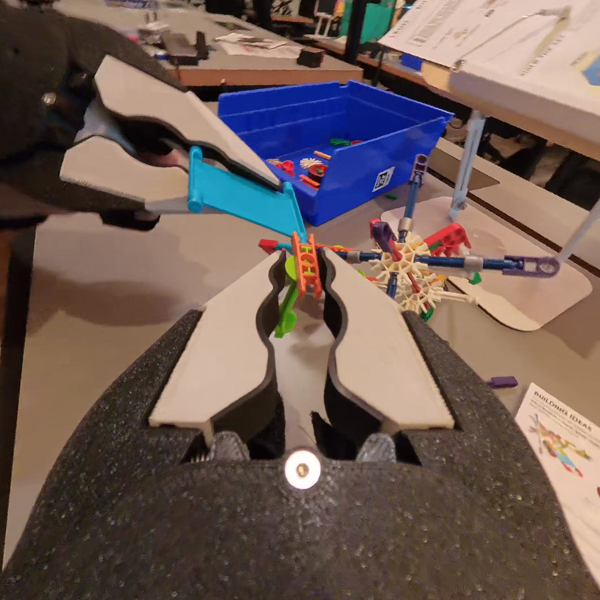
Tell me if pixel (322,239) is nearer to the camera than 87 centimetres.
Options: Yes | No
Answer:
Yes
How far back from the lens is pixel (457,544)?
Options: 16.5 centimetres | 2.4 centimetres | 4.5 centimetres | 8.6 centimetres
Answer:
4.5 centimetres
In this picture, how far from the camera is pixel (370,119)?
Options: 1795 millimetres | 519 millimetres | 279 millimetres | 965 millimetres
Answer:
519 millimetres
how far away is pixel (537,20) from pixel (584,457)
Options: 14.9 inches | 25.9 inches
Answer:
14.9 inches
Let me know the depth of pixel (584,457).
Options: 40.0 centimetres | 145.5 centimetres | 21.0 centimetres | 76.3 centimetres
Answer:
21.0 centimetres
